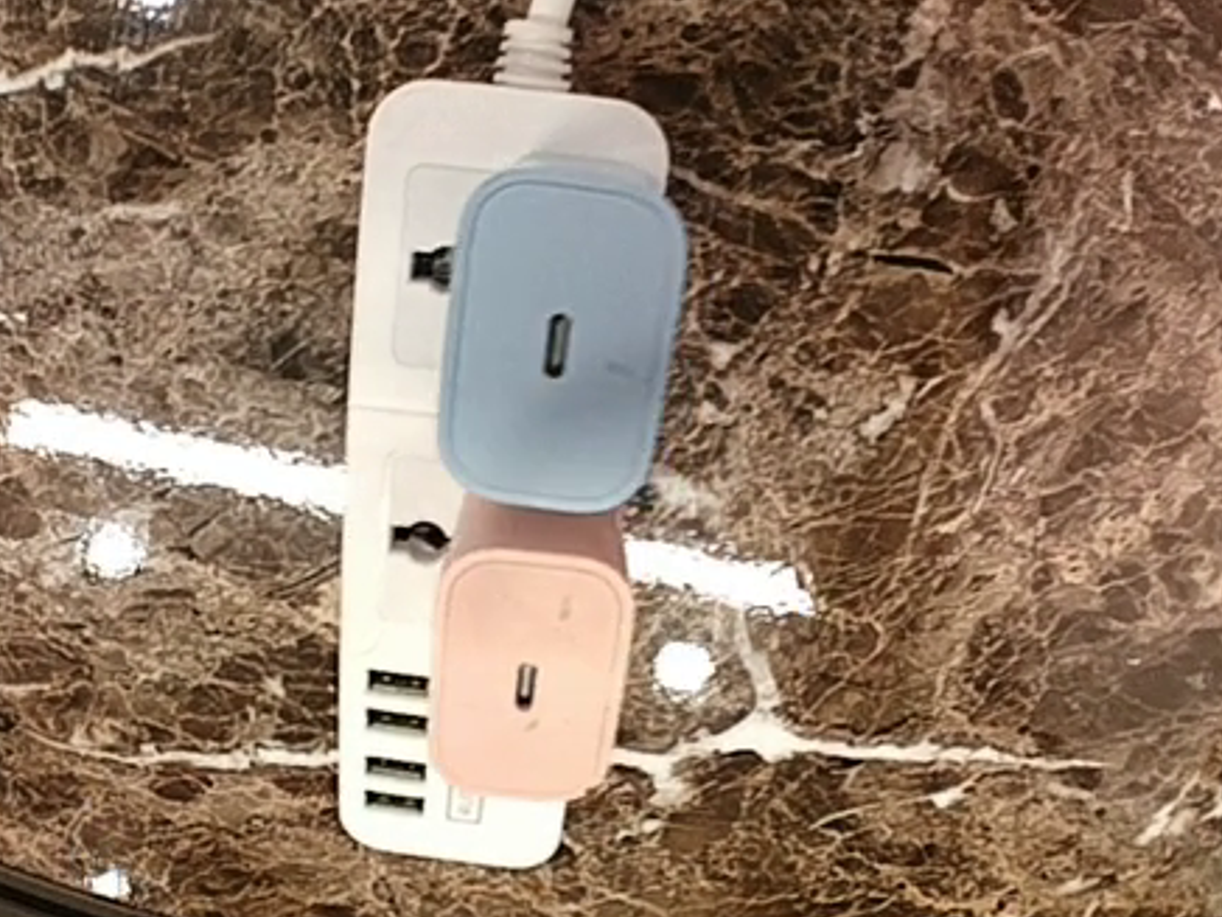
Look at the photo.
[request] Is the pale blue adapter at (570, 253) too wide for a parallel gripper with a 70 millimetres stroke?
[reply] No.
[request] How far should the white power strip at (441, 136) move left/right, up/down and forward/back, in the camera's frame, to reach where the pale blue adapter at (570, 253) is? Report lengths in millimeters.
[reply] Right: 19 millimetres, down: 28 millimetres and back: 34 millimetres.
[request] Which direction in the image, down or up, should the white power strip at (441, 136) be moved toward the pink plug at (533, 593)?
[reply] Down.
